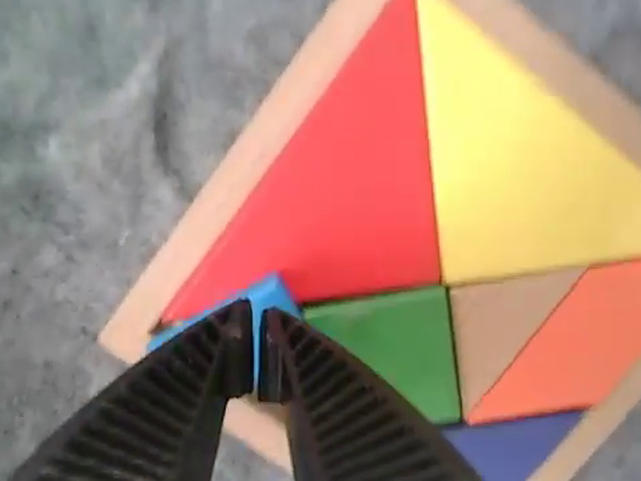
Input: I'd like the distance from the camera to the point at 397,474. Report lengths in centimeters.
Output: Roughly 8.4 cm
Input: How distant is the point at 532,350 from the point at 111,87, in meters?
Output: Roughly 0.121 m
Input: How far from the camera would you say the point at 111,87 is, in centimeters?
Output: Roughly 14.2 cm
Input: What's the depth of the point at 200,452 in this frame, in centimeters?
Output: Roughly 9.8 cm
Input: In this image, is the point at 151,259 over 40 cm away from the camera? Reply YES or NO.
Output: NO
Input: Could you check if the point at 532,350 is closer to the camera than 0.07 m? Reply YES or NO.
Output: NO
